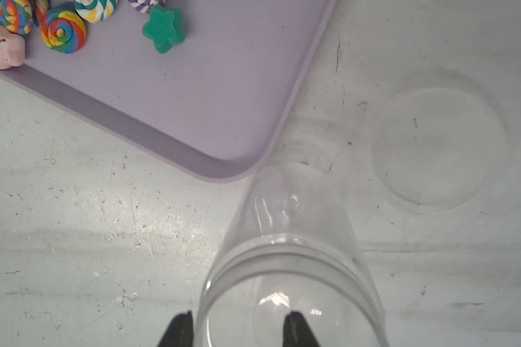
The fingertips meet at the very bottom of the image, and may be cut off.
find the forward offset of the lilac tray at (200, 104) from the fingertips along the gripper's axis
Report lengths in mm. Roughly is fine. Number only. 128
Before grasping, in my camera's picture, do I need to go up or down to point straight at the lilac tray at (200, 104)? up
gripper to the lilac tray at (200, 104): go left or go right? left
